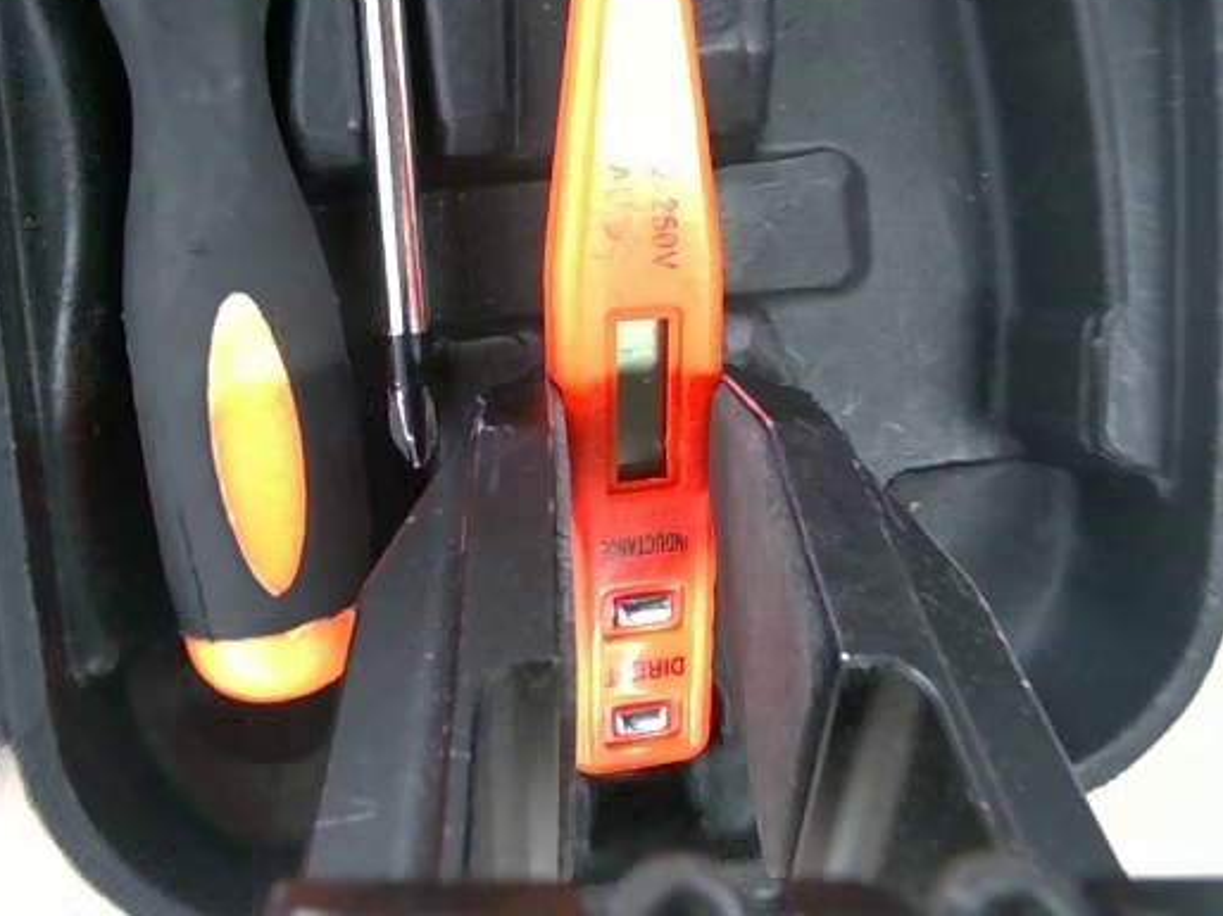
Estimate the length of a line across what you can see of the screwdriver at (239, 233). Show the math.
Physical size ~ 1.9 cm
Endpoints: (123, 251), (311, 222)
Apparent size = sqrt((311 - 123)**2 + (251 - 222)**2) = 190 px
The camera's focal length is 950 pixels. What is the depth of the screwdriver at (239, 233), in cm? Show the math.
Distance = focal length * physical size / apparent size = 950 * 1.9 / 190 = 9.5 cm
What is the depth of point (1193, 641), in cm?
10.9
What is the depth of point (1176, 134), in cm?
10.7
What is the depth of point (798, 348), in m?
0.12
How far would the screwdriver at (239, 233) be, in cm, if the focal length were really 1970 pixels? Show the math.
Distance = focal length * physical size / apparent size = 1970 * 1.9 / 190 = 19.7 cm
